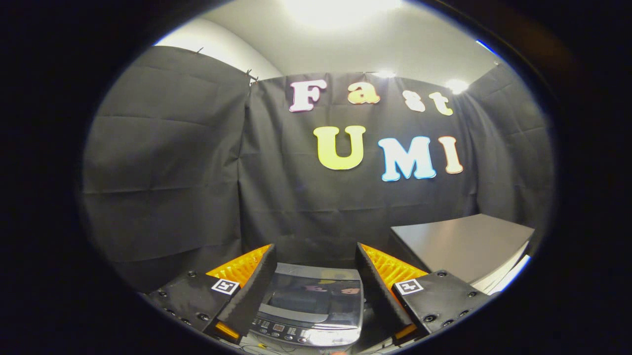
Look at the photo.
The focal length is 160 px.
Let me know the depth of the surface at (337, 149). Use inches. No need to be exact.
It's 39 in away.
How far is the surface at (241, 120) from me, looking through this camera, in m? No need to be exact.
I'd estimate 0.92 m.
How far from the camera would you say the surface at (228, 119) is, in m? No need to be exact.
0.83 m, roughly.
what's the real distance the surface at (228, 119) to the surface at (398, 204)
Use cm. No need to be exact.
That's roughly 122 cm.
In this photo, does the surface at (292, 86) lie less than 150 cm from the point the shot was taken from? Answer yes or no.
yes
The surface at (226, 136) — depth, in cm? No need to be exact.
About 82 cm from the camera.
